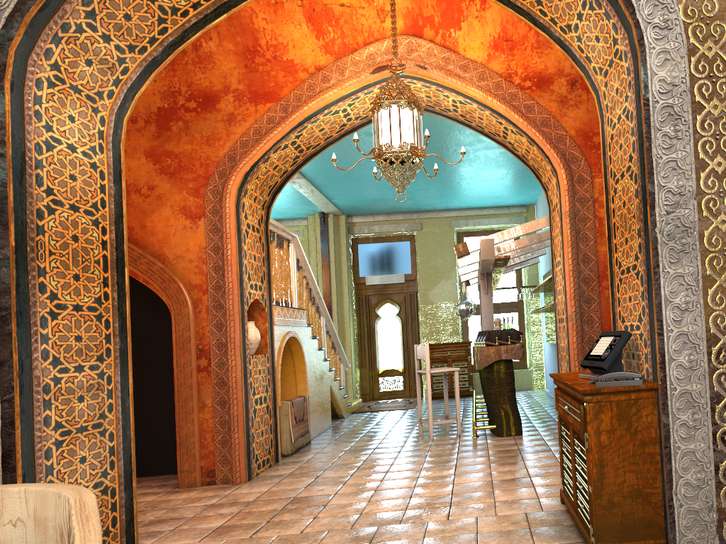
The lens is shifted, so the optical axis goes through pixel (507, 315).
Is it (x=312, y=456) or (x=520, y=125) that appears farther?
(x=312, y=456)

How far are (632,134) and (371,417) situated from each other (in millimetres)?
8734

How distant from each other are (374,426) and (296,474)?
3376 mm

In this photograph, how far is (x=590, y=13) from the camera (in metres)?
3.98

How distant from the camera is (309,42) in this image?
255 inches

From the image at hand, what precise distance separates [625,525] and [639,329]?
120 centimetres

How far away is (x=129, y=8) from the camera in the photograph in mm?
3899

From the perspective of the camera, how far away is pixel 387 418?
11.0 m

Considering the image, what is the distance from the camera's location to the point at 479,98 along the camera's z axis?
265 inches

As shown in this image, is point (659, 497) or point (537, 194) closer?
point (659, 497)

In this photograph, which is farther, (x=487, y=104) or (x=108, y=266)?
(x=487, y=104)

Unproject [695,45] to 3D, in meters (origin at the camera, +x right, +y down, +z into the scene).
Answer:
(1.08, -1.60, 3.58)

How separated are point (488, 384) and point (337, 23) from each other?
4689mm

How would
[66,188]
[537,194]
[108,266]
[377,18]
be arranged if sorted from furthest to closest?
[537,194]
[377,18]
[108,266]
[66,188]

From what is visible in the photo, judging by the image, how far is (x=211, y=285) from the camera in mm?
6476

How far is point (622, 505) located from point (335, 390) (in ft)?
27.0

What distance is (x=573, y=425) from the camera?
3.94m

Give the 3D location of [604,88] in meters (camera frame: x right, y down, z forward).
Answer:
(0.67, -1.65, 4.40)

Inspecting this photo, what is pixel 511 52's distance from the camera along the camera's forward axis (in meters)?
6.70

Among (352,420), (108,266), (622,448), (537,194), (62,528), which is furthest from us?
(537,194)

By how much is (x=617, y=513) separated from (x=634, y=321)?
1216 millimetres

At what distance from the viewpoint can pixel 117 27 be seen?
12.9 ft

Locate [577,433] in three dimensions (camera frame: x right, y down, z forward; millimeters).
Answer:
(466, 775, 3964)
